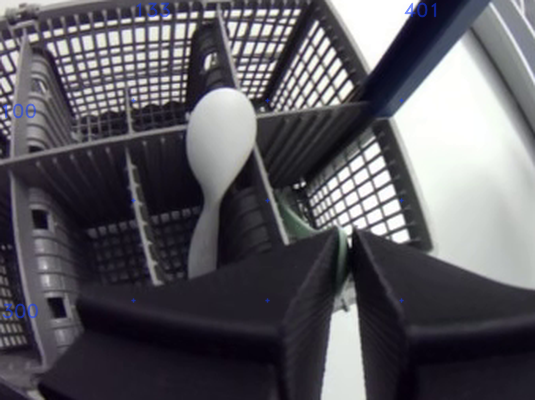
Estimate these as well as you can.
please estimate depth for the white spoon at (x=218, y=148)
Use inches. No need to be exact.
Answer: 5 inches
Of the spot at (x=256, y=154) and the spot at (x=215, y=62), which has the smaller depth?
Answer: The spot at (x=256, y=154)
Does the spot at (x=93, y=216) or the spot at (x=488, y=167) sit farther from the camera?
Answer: The spot at (x=488, y=167)
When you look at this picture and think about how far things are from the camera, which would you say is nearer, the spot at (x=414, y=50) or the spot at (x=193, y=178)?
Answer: The spot at (x=414, y=50)
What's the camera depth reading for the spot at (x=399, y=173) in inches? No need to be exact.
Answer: 6 inches
